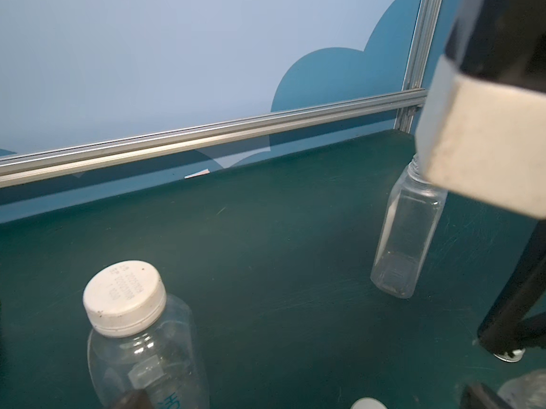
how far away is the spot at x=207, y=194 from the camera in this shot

0.537 meters

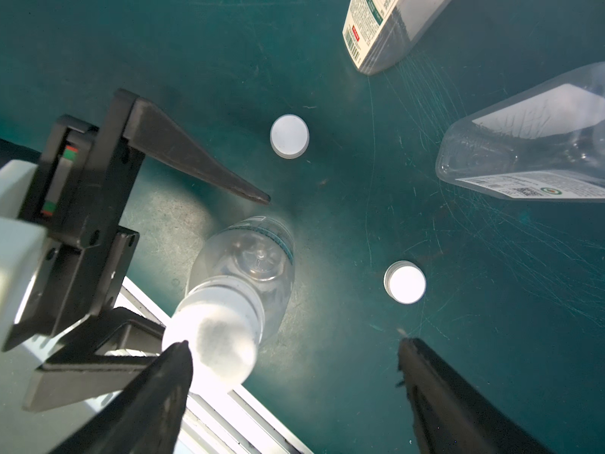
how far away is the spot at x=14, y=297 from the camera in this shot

0.058 meters

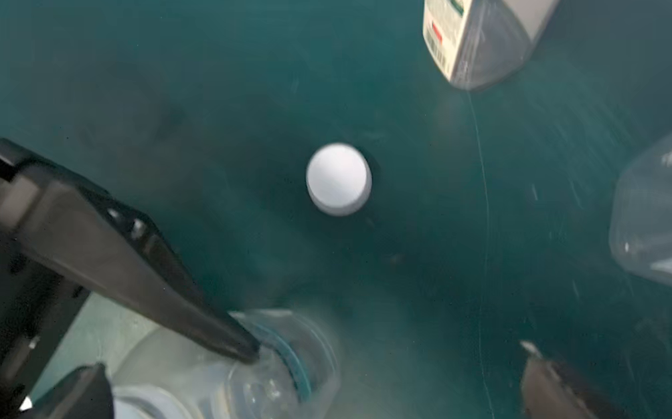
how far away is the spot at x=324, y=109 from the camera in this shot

0.302 meters

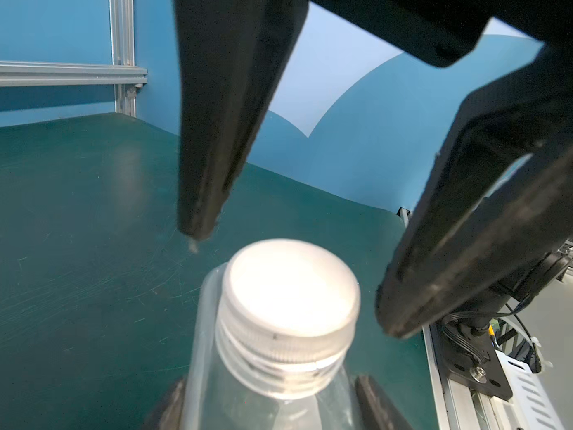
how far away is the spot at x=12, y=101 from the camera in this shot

0.461 meters

